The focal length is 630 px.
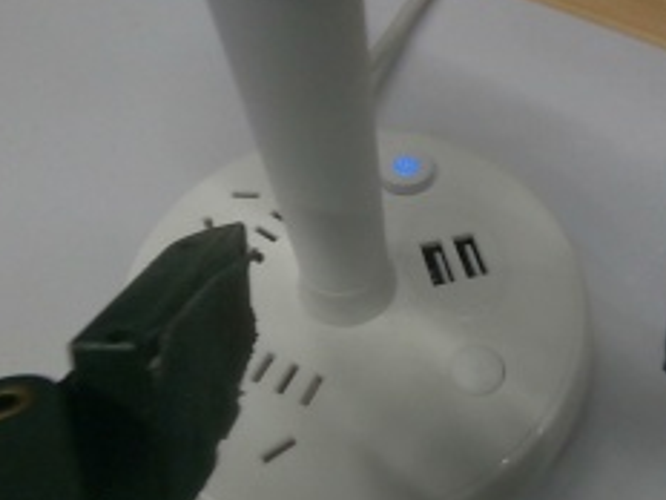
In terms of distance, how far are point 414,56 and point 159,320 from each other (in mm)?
212

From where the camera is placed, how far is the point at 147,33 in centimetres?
28.7

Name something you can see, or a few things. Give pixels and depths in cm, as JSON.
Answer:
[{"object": "lit blue light", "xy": [406, 168], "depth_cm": 17.3}, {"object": "round button", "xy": [477, 369], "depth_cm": 13.7}, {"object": "thin stem", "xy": [297, 90], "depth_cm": 9.8}]

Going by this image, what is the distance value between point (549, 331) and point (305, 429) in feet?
0.19

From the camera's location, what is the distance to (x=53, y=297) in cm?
20.2

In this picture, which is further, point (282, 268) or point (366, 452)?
point (282, 268)

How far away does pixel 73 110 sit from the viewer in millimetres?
258

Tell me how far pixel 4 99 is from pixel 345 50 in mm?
223

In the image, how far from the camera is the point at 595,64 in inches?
9.54

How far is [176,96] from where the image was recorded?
0.842 ft

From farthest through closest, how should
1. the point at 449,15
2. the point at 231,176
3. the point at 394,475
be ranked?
the point at 449,15
the point at 231,176
the point at 394,475

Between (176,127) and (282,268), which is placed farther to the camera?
(176,127)

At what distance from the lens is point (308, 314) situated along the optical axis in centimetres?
15.1

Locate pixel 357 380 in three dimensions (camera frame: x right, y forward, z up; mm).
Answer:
(6, 139, -29)

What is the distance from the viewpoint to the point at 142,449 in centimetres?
7.0

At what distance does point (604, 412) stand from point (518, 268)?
0.149ft

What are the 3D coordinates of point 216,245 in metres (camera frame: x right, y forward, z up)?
(-0.016, 0.092, 0.001)

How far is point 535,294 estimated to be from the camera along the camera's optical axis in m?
0.15
